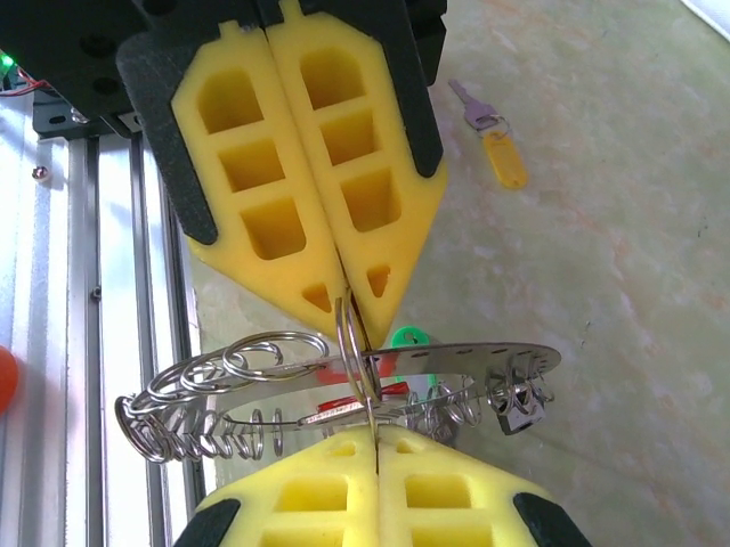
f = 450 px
How far away from the viewer does the yellow key @ (502, 154) sit in centimetres? Reply in plain English.
From the lens, the yellow key @ (502, 154) is about 31.5 centimeters away.
What is the depth value of the green tag @ (408, 336) in centimetres? Reply in plain English.
Looking through the camera, the green tag @ (408, 336) is about 24.8 centimeters away.
camera to the surface at (25, 138) distance pls
Give it in centimetres. Reply in plain English.
The surface at (25, 138) appears at a camera distance of 30.7 centimeters.
